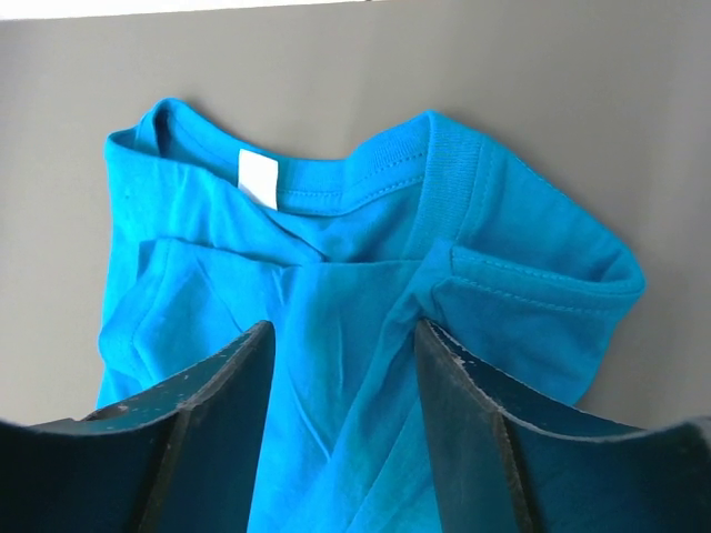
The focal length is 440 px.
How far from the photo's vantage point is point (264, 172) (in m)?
0.18

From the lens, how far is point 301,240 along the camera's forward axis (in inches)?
6.82

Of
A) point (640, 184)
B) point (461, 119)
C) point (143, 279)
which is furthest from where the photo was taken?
point (143, 279)

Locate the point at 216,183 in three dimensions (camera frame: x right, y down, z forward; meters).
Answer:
(-0.060, -0.037, 0.188)

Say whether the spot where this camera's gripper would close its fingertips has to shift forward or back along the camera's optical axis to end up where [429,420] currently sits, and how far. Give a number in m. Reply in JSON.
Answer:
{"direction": "back", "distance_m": 0.024}

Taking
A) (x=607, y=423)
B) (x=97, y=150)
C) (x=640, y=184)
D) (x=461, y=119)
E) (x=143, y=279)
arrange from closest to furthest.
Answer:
(x=607, y=423), (x=640, y=184), (x=461, y=119), (x=143, y=279), (x=97, y=150)

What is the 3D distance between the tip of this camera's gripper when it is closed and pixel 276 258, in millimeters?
47

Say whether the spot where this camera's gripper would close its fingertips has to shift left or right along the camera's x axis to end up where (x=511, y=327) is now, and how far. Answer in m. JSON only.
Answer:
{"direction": "right", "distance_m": 0.053}

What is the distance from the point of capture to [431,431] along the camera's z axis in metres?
0.12

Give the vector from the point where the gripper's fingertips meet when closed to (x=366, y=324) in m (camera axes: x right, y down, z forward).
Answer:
(0.008, 0.000, 0.009)

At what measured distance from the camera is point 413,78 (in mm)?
157

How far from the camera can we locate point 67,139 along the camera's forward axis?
0.907 feet

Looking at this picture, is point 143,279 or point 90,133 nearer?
point 143,279

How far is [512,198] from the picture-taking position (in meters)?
0.14

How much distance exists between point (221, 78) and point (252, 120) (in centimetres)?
3.2

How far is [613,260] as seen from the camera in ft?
0.41

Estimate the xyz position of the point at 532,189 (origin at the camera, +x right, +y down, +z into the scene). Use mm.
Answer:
(55, -25, 134)

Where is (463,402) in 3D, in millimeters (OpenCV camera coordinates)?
(22, 27, 89)

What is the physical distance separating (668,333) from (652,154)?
0.05 m

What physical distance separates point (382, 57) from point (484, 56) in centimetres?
3.9

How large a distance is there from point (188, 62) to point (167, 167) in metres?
0.06

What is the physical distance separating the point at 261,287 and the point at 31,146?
0.797 ft

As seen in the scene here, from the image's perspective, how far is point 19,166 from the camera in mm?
307

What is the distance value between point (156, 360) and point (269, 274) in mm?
72

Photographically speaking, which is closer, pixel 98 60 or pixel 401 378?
pixel 401 378

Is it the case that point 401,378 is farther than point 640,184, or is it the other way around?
point 401,378

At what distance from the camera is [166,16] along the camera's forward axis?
0.23 meters
